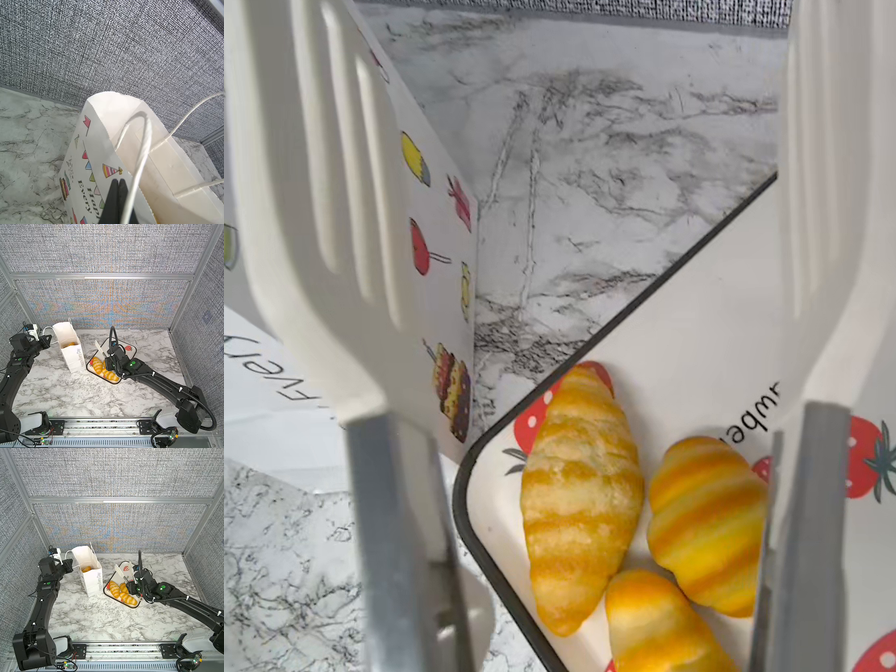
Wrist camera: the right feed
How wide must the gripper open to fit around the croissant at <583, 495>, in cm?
6.6

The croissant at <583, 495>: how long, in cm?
14.0

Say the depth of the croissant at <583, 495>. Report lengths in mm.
281

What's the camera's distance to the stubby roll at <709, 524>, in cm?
26.1

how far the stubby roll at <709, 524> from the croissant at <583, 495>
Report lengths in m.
0.066

